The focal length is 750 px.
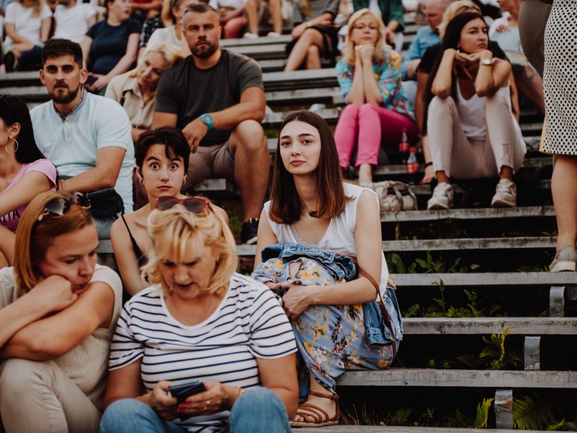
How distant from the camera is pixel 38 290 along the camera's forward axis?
2.31 metres

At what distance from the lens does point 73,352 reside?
7.80 ft

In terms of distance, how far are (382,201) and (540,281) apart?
1.16m

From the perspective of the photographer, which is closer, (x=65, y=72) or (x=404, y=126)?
(x=65, y=72)

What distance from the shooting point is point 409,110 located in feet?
17.1

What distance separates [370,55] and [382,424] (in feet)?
10.1

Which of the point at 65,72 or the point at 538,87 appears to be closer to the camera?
the point at 65,72

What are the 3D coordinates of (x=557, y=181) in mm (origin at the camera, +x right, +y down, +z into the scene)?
(1246, -160, 3486)

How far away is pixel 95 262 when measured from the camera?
7.86 ft

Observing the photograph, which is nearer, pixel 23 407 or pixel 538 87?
pixel 23 407

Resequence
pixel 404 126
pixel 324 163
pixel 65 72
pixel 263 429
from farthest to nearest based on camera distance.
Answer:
pixel 404 126 → pixel 65 72 → pixel 324 163 → pixel 263 429

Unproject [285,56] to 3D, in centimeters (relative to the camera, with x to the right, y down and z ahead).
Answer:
(-3, -148, 697)

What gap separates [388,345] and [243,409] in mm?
959

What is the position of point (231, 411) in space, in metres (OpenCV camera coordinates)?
(-0.16, 0.55, 2.13)

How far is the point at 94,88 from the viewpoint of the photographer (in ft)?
20.0

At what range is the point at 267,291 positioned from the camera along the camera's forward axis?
2386 mm

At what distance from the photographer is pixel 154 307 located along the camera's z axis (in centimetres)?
238

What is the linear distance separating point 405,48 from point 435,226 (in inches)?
134

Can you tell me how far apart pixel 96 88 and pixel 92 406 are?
417cm

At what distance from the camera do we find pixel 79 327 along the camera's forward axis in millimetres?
2274

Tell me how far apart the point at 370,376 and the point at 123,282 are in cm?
115

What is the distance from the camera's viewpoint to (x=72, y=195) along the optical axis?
7.96ft

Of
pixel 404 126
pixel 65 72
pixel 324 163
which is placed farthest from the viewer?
pixel 404 126
